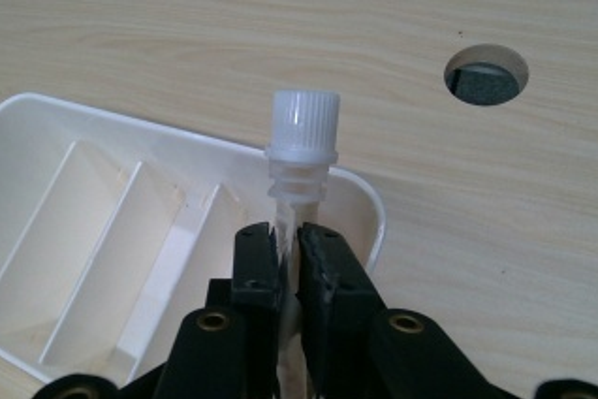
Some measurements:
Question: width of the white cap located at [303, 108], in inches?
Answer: 0.6 in

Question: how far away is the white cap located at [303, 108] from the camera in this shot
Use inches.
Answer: 3.6 in

